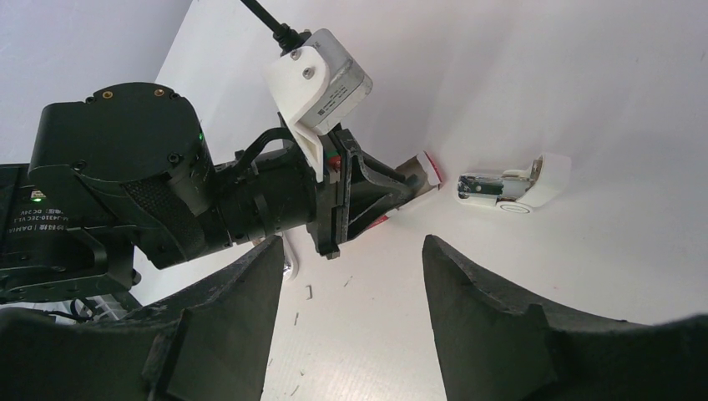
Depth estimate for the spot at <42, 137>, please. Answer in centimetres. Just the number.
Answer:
14.6
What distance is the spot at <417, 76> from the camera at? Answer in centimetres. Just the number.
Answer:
36.3
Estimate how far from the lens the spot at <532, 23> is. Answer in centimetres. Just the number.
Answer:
31.1
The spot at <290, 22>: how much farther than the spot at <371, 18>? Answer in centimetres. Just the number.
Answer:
8.7
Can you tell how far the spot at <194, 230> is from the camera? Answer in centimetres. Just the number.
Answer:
20.1
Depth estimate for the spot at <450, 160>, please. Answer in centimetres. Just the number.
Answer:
31.7
